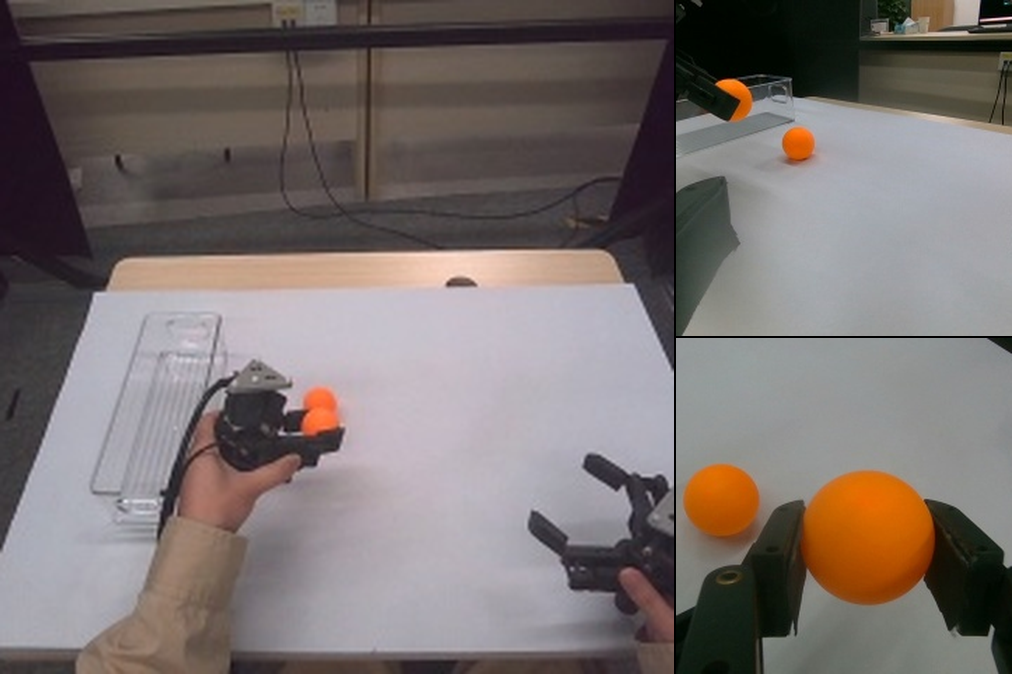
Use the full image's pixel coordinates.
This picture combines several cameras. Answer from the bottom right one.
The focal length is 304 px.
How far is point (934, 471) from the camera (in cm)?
25.1
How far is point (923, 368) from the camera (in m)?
0.346
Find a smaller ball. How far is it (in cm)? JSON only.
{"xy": [719, 498], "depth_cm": 15.4}
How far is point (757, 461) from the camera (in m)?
0.213
